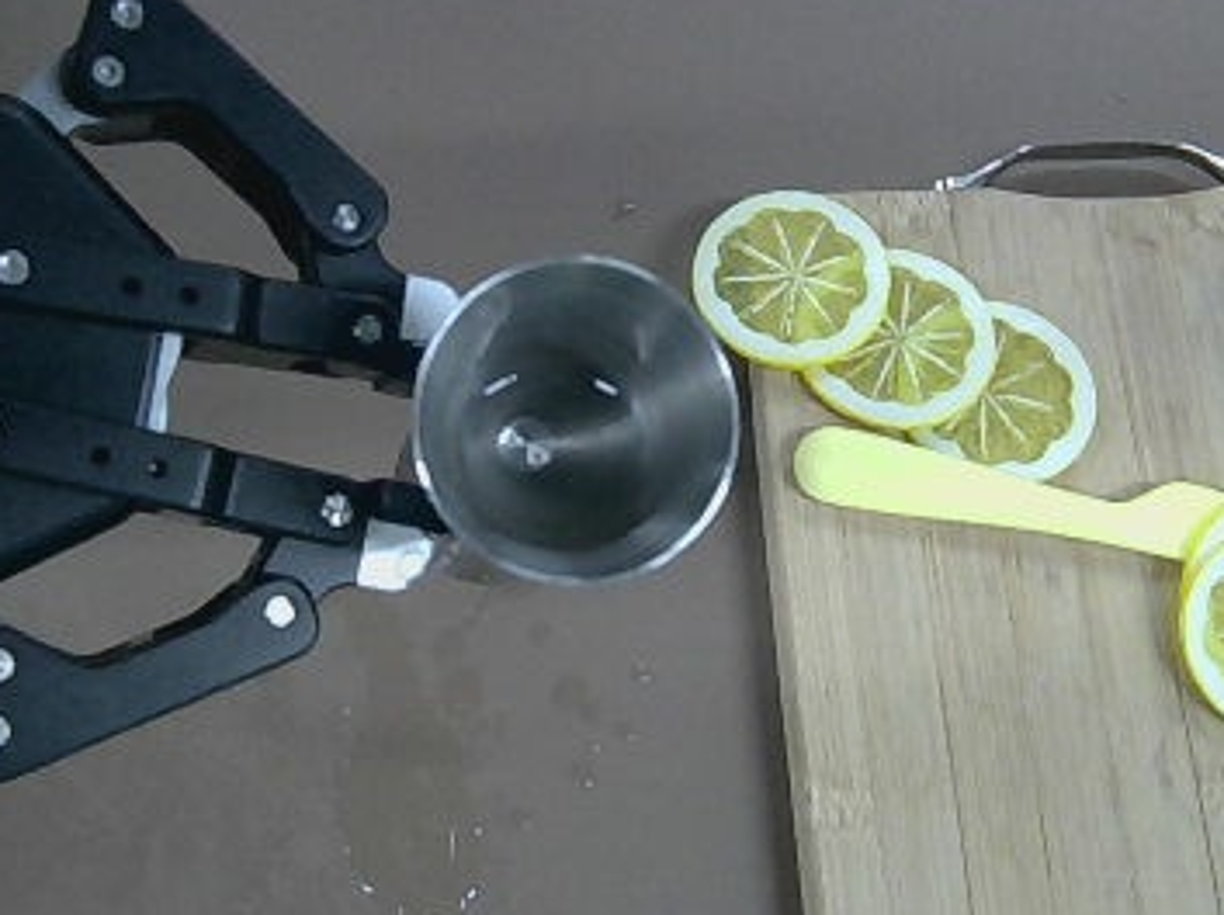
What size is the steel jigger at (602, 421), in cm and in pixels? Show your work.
Physical size ≈ 4.9 cm
Endpoints: (414, 421), (740, 421)
Size in pixels = 740 - 414 = 326 px
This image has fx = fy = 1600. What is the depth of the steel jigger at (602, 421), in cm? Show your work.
Depth = focal length · physical size / size in pixels = 1600 · 4.9 / 326 = 24.0 cm
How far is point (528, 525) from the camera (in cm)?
24.9
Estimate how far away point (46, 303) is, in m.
0.25
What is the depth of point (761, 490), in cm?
46.7
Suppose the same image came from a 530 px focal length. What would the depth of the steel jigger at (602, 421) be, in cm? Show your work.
Depth = focal length · physical size / size in pixels = 530 · 4.9 / 326 = 8.0 cm
